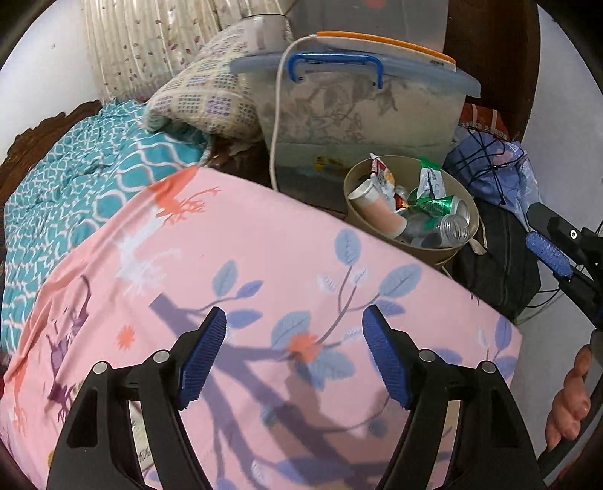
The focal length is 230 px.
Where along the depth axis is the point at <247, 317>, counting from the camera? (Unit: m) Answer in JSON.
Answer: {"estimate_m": 0.202}
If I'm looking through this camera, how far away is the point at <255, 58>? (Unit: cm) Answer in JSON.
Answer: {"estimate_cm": 29.6}
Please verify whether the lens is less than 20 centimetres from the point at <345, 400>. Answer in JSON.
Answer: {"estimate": true}
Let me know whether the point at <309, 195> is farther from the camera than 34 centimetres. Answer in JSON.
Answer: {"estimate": true}
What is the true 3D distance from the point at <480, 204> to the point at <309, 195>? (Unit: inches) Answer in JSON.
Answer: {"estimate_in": 19.8}
